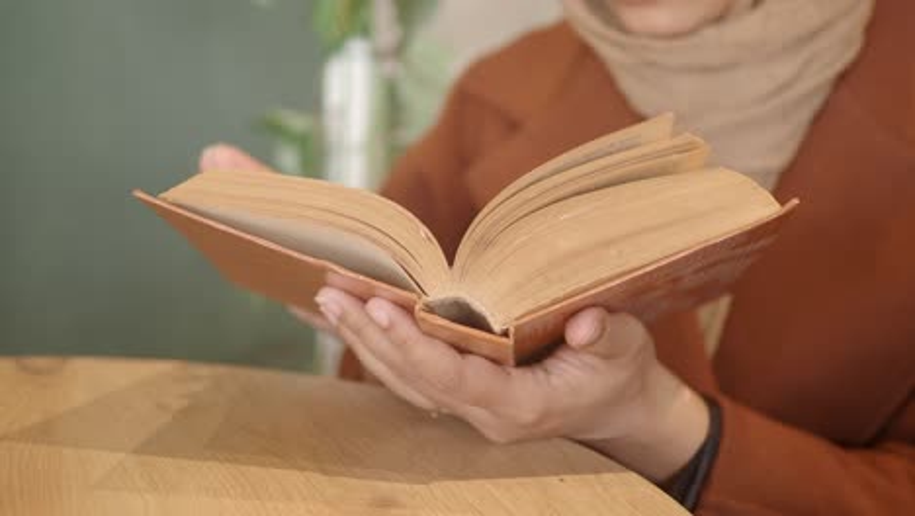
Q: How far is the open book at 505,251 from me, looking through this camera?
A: 61.1 cm
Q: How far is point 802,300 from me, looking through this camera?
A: 84.4 cm
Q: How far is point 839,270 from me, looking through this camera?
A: 83.2 cm
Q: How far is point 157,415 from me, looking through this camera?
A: 71.3 cm
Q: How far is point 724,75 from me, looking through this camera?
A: 87.5 cm
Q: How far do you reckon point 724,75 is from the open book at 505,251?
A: 31.1 cm
